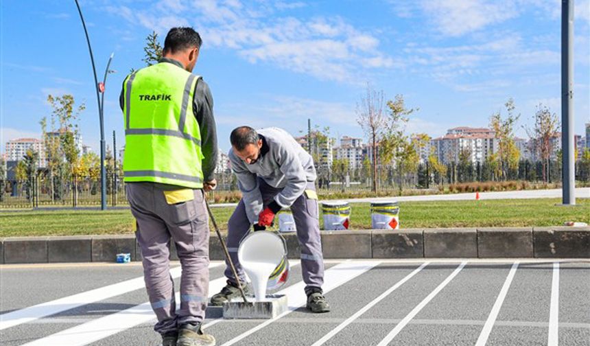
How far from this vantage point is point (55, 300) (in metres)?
6.20

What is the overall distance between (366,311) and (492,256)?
13.1 feet

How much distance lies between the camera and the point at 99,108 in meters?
22.7

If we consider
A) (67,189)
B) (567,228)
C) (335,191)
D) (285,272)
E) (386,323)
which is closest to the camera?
(386,323)

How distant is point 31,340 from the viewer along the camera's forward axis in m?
4.44

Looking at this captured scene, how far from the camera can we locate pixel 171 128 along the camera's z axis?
12.5ft

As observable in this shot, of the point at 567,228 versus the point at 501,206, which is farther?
the point at 501,206

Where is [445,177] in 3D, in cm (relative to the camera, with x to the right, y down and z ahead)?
(1103, 33, 4619)

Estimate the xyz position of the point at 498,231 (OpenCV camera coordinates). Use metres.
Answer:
(2.76, 0.79, 8.54)

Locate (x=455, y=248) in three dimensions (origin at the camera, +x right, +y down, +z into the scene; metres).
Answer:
(2.21, 1.03, 8.66)

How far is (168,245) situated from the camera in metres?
4.06

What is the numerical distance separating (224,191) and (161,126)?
98.5ft

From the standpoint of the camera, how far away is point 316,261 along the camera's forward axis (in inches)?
213

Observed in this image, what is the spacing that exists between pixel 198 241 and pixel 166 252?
21 centimetres

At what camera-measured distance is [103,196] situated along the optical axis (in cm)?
2120

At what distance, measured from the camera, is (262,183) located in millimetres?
5559

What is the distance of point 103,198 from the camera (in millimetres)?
21203

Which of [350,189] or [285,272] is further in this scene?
[350,189]

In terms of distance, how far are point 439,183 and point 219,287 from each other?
36124 mm

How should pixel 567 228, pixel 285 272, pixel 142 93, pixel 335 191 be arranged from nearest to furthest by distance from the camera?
pixel 142 93 < pixel 285 272 < pixel 567 228 < pixel 335 191

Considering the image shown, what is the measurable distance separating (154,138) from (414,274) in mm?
4294

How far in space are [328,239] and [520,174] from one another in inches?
1395
